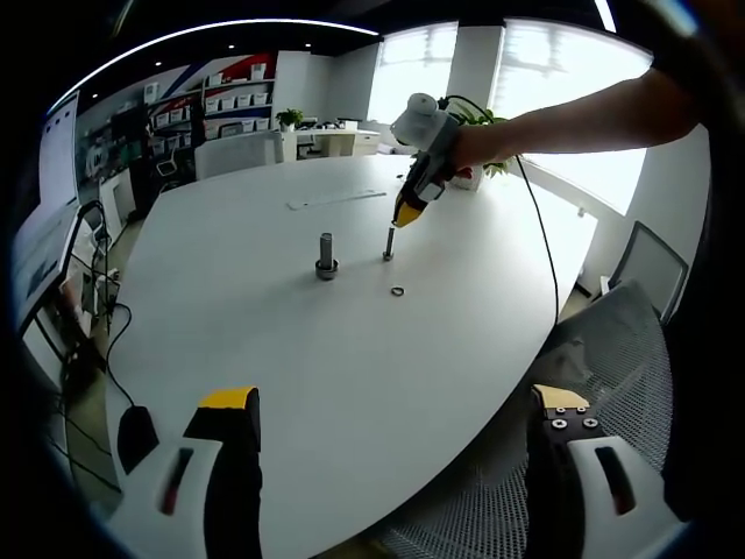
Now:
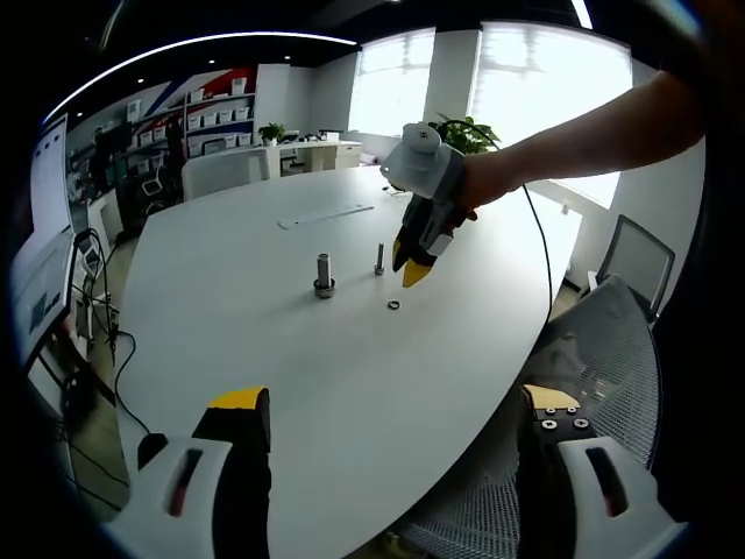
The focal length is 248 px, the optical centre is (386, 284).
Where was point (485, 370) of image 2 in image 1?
[490, 368]
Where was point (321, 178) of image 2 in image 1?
[335, 163]
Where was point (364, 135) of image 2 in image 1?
[383, 126]
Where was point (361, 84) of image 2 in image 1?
[382, 75]
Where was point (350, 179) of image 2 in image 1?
[365, 165]
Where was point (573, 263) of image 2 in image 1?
[586, 268]
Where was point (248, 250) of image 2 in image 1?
[254, 229]
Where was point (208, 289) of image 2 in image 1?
[210, 265]
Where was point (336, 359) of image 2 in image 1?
[333, 343]
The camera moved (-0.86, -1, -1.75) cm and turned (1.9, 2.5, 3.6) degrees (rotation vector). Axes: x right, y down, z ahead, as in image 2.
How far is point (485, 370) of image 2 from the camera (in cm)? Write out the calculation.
In image 1: (490, 368)
Lens distortion: too large to triangulate
Estimated depth ~ 29.7 cm
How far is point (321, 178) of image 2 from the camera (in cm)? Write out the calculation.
In image 1: (335, 163)
Lens distortion: too large to triangulate
Estimated depth ~ 105.1 cm
